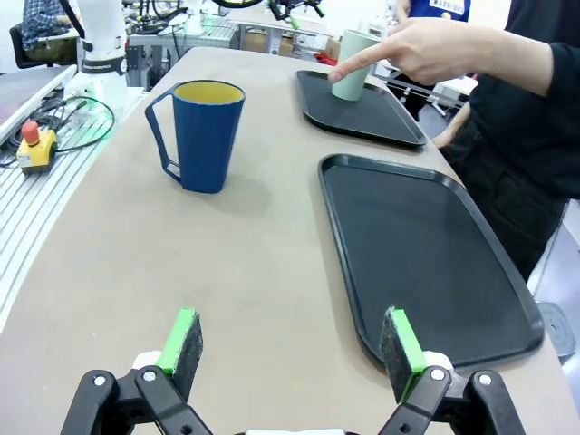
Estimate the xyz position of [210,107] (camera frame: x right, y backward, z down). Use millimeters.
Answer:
(-78, -299, -114)

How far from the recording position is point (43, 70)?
79.9 centimetres

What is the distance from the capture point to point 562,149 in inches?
15.84

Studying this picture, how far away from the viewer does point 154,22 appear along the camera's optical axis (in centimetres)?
163.0

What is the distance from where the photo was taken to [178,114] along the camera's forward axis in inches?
12.16

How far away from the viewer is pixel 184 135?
0.322m

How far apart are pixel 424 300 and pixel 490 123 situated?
424mm

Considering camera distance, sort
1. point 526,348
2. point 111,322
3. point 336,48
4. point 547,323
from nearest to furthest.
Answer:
point 111,322
point 526,348
point 547,323
point 336,48

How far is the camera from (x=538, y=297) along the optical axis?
1.648 m

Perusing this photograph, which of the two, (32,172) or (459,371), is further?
(32,172)

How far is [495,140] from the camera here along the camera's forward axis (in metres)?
0.525

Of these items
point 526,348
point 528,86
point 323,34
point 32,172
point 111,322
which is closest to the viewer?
point 111,322

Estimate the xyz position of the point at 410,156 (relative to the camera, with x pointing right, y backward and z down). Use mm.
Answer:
(227, -582, -129)

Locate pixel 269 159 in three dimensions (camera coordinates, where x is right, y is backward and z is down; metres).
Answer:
(-0.031, -0.468, -0.095)

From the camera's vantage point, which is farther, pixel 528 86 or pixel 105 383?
pixel 528 86

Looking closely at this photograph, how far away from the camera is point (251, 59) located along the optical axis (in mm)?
847

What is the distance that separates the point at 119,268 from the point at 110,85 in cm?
65.8

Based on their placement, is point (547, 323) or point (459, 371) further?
point (547, 323)

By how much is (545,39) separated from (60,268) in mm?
778

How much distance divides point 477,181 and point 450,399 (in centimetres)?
59.5

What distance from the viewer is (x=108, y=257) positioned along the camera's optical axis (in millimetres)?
285

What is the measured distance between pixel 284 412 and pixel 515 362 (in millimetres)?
259

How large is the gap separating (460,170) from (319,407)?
0.587 m
